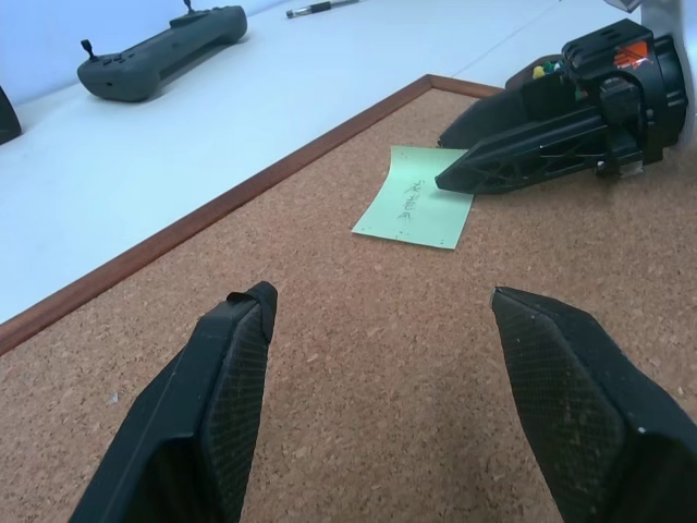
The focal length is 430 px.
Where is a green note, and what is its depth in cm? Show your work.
Position in the image: (410, 211)
Edge pixels: (382, 187), (470, 202)
Span in the image = sqrt((470 - 382)**2 + (202 - 187)**2) = 89 px
Physical span ~ 4.9 cm
Depth = focal length * physical span / span in the image = 430 * 4.9 / 89 = 23.7 cm
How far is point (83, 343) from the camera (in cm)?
18.3
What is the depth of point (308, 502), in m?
0.125
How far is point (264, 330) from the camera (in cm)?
10.1
